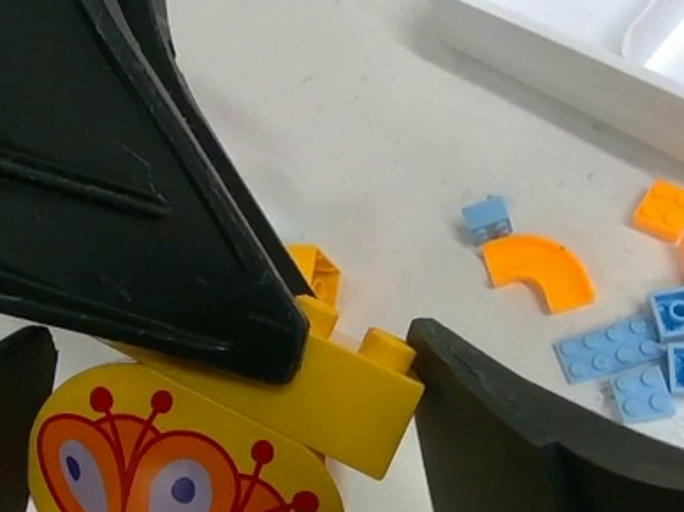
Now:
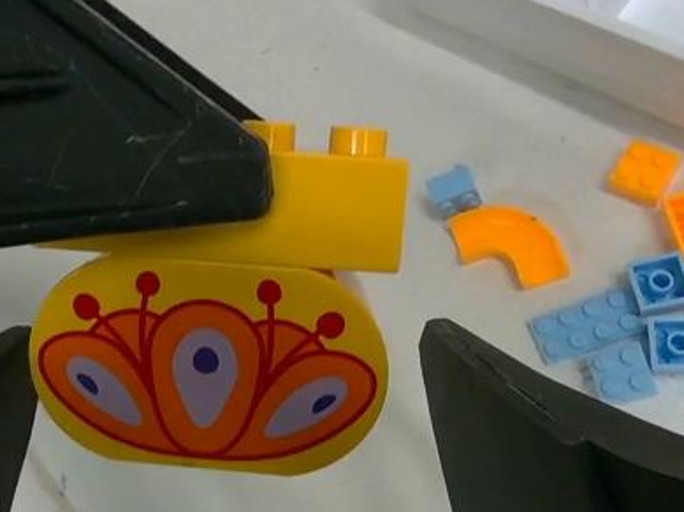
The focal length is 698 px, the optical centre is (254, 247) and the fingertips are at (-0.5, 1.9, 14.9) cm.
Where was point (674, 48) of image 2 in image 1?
out of view
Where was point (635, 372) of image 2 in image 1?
[655, 393]
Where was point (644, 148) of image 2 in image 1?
[666, 188]
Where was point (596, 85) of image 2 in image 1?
[623, 127]
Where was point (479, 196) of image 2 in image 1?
[510, 224]
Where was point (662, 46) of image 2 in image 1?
out of view
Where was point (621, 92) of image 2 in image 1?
[646, 135]
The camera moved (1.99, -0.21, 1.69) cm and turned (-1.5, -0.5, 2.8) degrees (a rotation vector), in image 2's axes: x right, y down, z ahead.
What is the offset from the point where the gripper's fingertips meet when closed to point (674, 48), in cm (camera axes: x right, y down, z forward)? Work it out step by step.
Same point in image 1: out of view, so can't triangulate
Depth ≈ 19.8 cm
Right of the camera ≈ 12.1 cm
Down from the camera ≈ -5.7 cm
From the fingertips = (right, down, depth) - fingertips = (12.1, -5.7, 19.8) - (-0.5, 1.9, 14.9) = (12.6, -7.6, 4.9) cm
Would the fingertips close on that exact spot? no
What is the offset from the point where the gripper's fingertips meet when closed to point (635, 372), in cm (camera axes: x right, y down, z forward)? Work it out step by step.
Same point in image 1: (655, 393)
Lens distortion: small
Corrected for the turn = (655, 393) rotated by (1.5, 0.5, -2.8) degrees = (667, 355)
Parallax in x = 667 - 635 = 32 px
Pixels from centre = 667 - 254 = 413 px
Depth = (focal length * move right - pixels from centre * move ahead) / parallax = (698 * 1.99 - 413 * 1.69) / 32 = (1389.02 - 697.97) / 32 = 691.05 / 32 = 21.6 cm
Right of the camera = (x - centre x) * depth / focal length = (635 - 254) * 21.6 / 698 = 11.8 cm
Down from the camera = (y - centre y) * depth / focal length = (372 - 247) * 21.6 / 698 = 3.9 cm
From the fingertips = (right, down, depth) - fingertips = (11.8, 3.9, 21.6) - (-0.5, 1.9, 14.9) = (12.3, 2.0, 6.7) cm
Would the fingertips close on that exact spot? no
